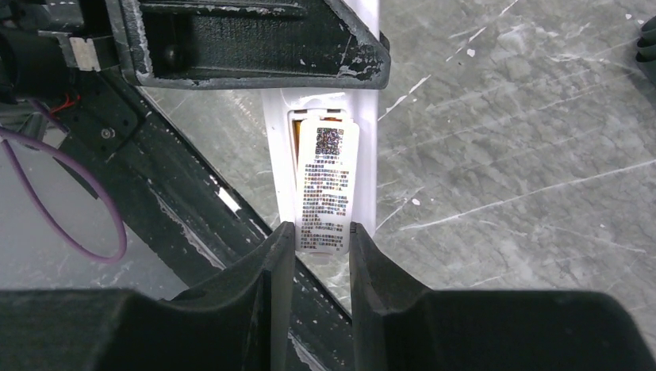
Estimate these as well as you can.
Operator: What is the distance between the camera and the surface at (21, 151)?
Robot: Approximately 386 mm.
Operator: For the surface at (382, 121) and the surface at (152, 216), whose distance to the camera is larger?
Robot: The surface at (152, 216) is farther.
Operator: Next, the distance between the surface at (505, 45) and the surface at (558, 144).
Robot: The distance is about 100 mm.
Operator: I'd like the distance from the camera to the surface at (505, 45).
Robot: It's roughly 288 mm from the lens.
